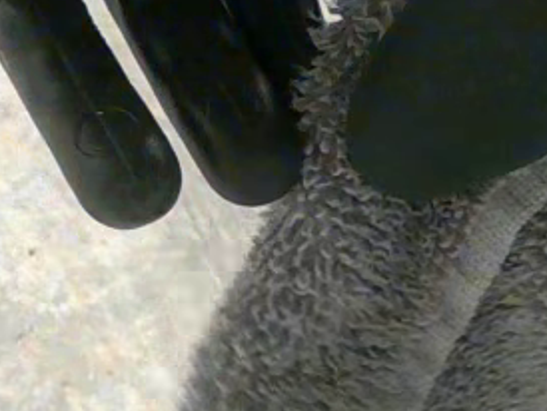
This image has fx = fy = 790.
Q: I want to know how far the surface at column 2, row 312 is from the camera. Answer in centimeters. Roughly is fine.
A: 63 centimeters
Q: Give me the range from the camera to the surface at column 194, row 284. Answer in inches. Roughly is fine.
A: 27 inches
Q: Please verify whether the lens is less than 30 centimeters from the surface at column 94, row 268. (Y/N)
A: N
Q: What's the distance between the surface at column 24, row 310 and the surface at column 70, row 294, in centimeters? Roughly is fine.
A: 4 centimeters
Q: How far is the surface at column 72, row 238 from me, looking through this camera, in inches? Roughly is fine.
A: 26 inches
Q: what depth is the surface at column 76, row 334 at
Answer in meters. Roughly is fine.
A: 0.64 meters
